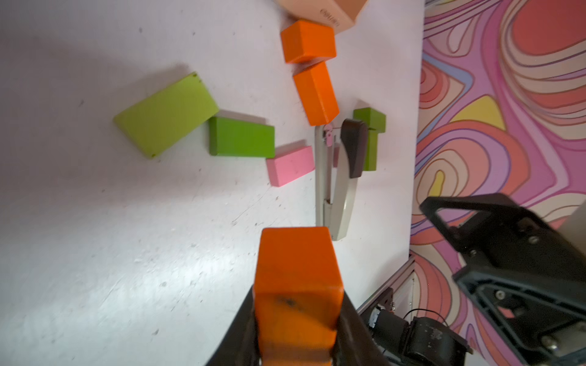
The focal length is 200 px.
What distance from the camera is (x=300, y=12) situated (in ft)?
0.70

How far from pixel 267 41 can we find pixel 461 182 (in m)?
0.61

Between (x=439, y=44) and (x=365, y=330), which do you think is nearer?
(x=365, y=330)

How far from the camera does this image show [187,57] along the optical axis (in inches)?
6.13

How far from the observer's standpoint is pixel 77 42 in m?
0.12

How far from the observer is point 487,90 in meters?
0.51

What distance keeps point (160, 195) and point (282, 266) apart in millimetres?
122

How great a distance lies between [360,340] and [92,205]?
16.0 centimetres

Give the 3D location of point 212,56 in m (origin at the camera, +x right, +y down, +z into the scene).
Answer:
(-0.067, -0.095, 0.168)

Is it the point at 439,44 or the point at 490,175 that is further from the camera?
the point at 439,44

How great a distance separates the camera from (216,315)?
18.7 centimetres

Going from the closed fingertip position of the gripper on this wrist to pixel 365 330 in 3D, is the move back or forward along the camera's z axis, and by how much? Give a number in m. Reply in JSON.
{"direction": "back", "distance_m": 0.028}

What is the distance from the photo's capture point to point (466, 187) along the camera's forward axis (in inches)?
21.57

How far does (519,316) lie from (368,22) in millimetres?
395

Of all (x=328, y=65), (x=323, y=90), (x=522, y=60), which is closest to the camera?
(x=323, y=90)

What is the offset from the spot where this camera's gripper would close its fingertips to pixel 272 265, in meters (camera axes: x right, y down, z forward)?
(-0.008, -0.022, -0.022)

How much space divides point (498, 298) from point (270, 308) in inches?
6.46

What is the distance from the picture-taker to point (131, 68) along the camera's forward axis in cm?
13.3

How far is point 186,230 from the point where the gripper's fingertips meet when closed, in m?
0.11

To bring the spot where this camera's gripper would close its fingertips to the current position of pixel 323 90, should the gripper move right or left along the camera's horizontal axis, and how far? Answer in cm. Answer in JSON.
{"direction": "right", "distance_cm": 3.3}

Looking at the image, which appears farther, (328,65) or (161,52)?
(328,65)

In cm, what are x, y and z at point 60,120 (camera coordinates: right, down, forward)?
(-13.0, -3.1, 11.4)

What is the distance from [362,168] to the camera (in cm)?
25.4

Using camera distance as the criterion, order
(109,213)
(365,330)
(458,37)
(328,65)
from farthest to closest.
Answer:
1. (458,37)
2. (328,65)
3. (109,213)
4. (365,330)

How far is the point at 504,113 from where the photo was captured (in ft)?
1.62

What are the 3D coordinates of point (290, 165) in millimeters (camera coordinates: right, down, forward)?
(-4, -15, 219)

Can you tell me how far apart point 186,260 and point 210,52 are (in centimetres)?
16.0
